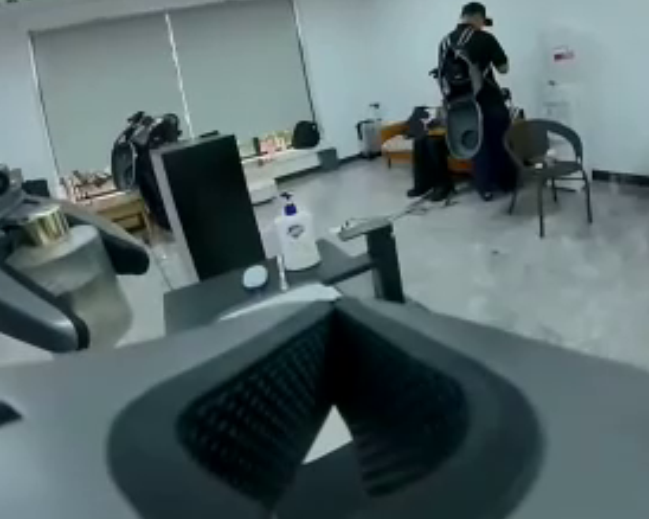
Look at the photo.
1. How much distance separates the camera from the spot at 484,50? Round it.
2.05 m
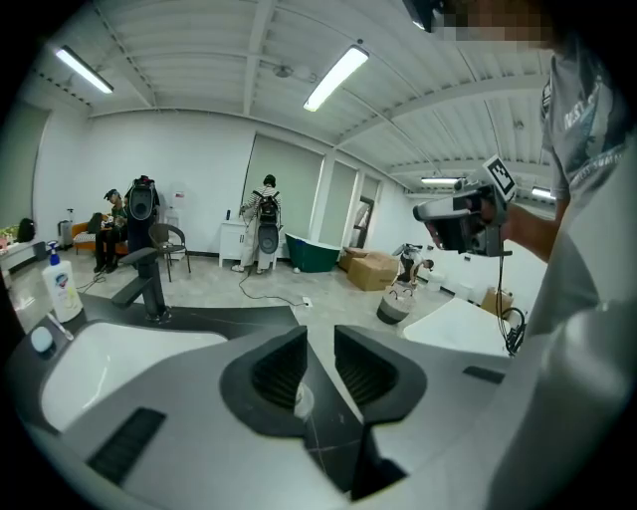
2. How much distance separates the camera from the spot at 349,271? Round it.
2.88 m
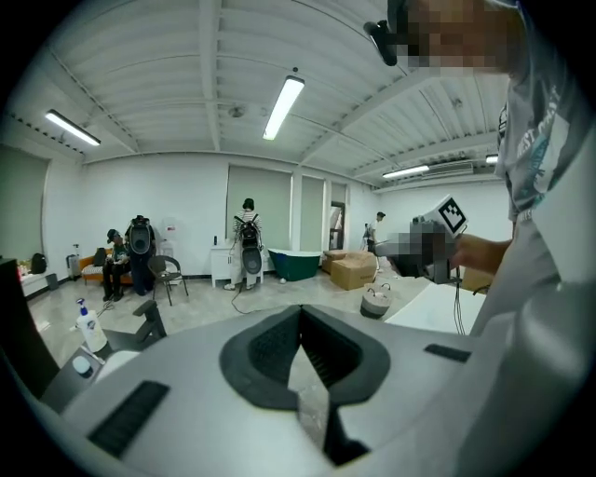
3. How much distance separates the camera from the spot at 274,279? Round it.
2.89 m
